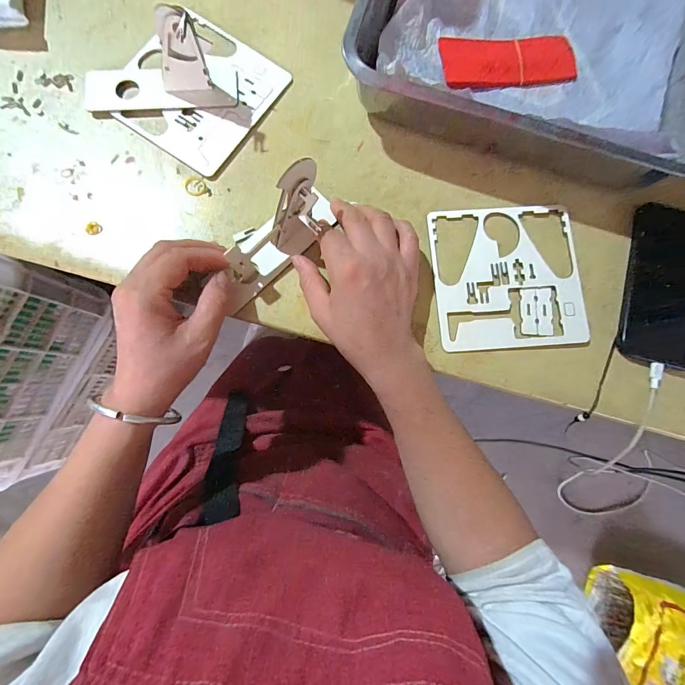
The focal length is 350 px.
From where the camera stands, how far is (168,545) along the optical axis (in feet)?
0.790

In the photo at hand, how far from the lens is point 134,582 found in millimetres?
208

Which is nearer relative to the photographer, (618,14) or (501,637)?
(501,637)

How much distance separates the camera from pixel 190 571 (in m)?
0.219

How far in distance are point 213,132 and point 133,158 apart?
3.26 inches

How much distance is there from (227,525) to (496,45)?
0.530 m

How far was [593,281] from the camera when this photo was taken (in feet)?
1.171

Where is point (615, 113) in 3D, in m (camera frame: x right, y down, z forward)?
(0.287, -0.241, 0.371)

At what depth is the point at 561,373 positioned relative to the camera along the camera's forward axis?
0.341m

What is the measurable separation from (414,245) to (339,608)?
27.4 cm

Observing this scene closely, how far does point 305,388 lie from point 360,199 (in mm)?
318

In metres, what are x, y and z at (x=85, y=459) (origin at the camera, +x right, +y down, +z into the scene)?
(-0.195, 0.089, 0.268)

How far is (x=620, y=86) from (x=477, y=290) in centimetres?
27.7

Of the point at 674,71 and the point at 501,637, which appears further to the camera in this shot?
the point at 674,71

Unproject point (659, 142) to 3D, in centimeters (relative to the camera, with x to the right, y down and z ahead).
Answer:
(27.6, -17.4, 30.8)

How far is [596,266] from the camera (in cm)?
35.9

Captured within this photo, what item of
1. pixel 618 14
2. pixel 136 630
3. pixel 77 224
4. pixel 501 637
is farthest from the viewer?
pixel 618 14

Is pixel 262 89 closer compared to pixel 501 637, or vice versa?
pixel 501 637

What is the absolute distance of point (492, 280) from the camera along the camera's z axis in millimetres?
347

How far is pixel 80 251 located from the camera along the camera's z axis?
1.078ft

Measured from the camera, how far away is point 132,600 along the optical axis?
0.646ft

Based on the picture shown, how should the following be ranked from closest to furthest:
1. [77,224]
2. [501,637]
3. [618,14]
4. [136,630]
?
[136,630], [501,637], [77,224], [618,14]

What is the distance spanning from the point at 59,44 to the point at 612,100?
22.99 inches
